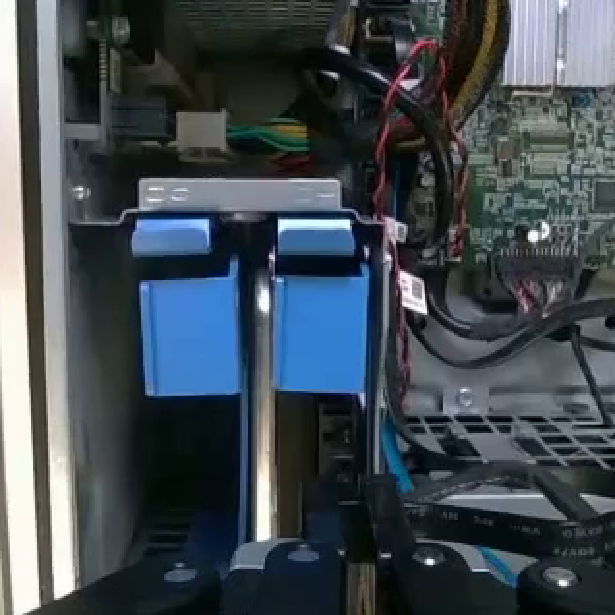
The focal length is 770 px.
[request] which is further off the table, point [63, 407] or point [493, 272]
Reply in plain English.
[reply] It's point [63, 407].
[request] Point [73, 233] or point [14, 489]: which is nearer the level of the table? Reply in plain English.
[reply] Point [14, 489] is lower.
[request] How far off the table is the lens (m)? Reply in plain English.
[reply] The camera is at 0.324 m.
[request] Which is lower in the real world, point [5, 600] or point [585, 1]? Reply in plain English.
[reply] It's point [5, 600].
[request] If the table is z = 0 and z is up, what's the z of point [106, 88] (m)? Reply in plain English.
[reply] It's 0.143 m up.
